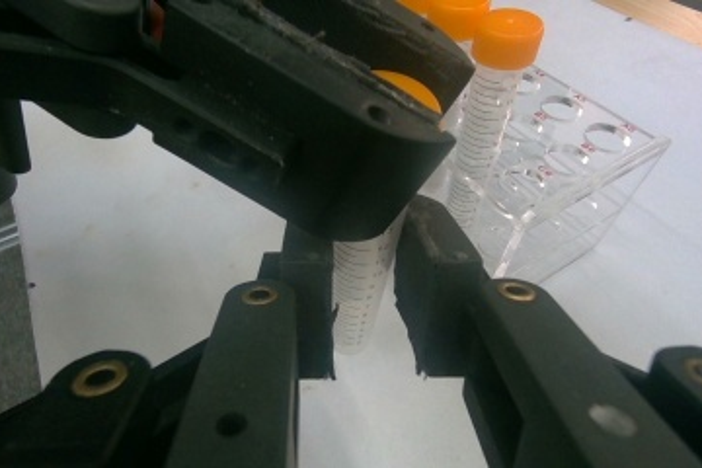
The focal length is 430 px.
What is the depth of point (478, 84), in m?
0.143
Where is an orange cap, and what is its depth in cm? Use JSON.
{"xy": [509, 28], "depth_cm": 12.9}
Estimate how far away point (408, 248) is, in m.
0.089
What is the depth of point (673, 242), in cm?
22.2
